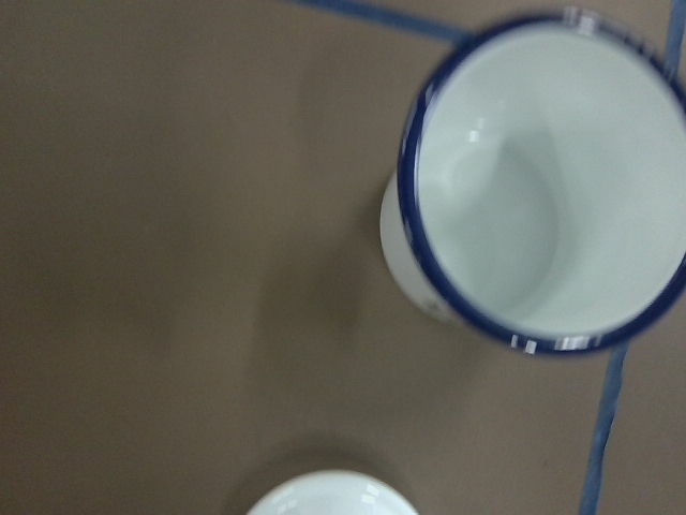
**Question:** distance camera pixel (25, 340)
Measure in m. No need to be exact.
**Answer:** 0.23 metres

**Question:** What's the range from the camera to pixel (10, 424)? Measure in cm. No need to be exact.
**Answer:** 23 centimetres

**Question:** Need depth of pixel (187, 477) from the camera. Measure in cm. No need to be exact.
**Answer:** 23 centimetres

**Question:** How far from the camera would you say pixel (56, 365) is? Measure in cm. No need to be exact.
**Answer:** 23 centimetres

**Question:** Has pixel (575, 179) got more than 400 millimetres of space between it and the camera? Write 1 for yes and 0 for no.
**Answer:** 0

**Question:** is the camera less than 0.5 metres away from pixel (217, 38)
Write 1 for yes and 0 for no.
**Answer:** 1

